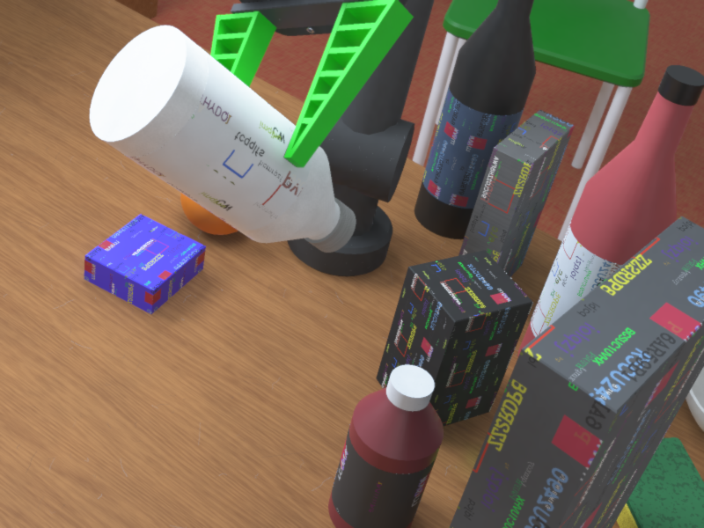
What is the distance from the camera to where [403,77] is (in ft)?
2.905

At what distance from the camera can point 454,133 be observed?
3.239 feet

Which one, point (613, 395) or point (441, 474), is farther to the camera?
point (441, 474)

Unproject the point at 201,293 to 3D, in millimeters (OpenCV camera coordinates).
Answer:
(-135, 26, 917)

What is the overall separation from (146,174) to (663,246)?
23.45 inches

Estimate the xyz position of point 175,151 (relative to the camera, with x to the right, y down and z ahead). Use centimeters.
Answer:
(-8.3, -5.3, 48.2)

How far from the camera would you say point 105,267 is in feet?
2.887

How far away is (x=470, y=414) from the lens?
85.4 cm

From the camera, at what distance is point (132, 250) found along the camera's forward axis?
900 mm

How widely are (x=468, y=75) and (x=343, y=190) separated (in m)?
0.160

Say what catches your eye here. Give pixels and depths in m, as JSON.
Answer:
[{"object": "bottle", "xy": [216, 142], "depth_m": 0.488}]

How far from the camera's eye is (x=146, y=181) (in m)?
1.031

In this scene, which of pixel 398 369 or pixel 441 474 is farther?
pixel 441 474

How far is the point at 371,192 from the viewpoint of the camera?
920 mm

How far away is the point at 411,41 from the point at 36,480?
46.2cm

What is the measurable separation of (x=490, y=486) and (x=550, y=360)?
0.096m

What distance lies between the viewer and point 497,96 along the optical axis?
0.950 metres

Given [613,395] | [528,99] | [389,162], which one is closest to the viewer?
[613,395]
